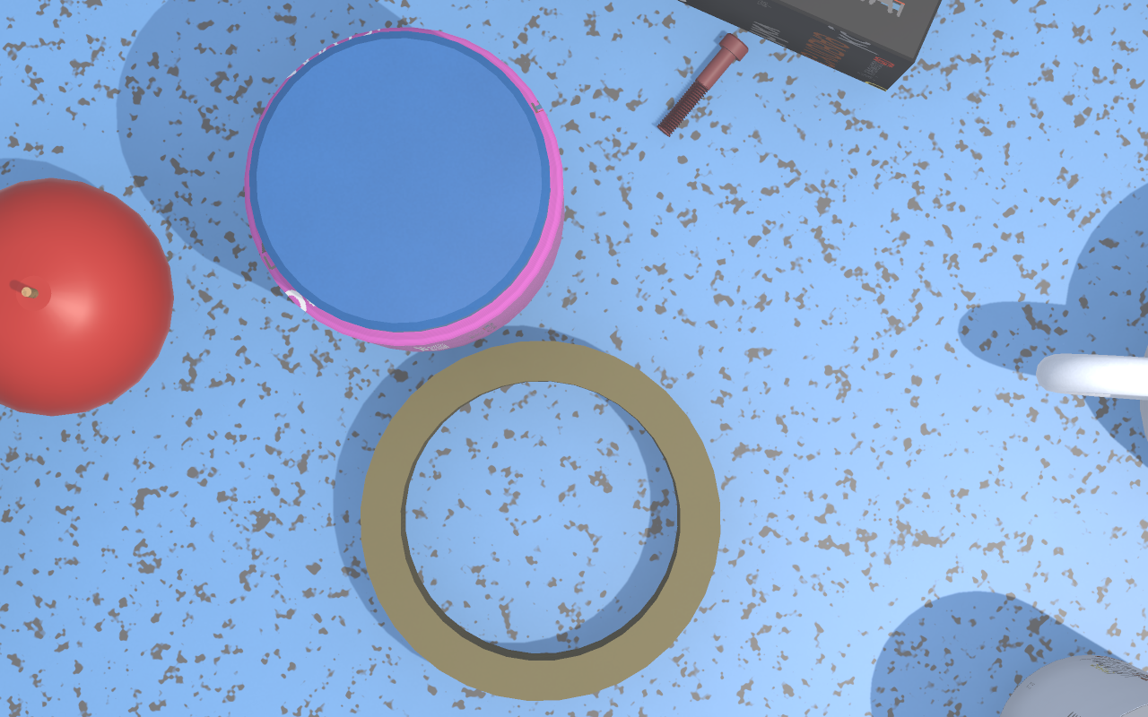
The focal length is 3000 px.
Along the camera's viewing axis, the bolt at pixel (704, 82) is 33 inches out.
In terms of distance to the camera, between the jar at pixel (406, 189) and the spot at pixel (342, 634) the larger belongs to the spot at pixel (342, 634).
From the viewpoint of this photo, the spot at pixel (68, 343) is 31 inches away.
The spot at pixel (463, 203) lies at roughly 29 inches from the camera.
